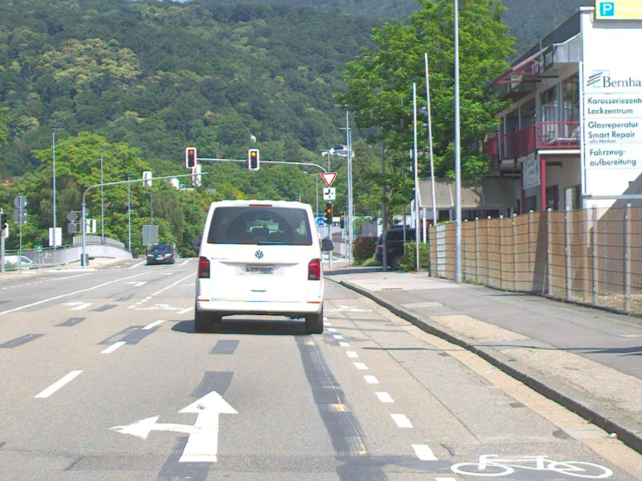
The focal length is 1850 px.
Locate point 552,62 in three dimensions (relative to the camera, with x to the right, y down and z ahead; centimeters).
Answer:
(870, -664, 6935)

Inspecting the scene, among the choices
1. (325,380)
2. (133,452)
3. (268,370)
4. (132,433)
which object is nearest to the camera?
(133,452)

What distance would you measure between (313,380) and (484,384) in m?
1.86

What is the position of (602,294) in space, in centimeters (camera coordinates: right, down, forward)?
(487, 92, 3192)

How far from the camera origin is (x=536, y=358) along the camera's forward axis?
21804 millimetres

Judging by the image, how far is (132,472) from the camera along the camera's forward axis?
12.5 meters

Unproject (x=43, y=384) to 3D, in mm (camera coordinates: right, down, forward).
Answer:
(-2876, 1488, 19143)

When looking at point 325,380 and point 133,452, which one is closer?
point 133,452

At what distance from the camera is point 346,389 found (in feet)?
62.2

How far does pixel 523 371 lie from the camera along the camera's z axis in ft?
67.2

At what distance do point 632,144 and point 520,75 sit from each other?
3894cm

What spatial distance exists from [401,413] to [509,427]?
4.09 ft

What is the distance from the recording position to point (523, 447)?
555 inches

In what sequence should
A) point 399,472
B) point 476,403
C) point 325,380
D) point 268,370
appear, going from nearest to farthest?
point 399,472 < point 476,403 < point 325,380 < point 268,370

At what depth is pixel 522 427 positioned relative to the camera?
611 inches

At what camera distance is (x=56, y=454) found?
43.6ft

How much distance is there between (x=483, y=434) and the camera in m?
15.1

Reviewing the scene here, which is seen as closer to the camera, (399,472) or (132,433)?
(399,472)

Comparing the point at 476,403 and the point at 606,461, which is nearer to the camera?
the point at 606,461

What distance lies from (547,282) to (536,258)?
162 cm

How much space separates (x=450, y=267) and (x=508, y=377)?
38.9 m

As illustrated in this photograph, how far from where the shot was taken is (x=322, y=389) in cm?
1900

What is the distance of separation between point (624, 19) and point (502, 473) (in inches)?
2091
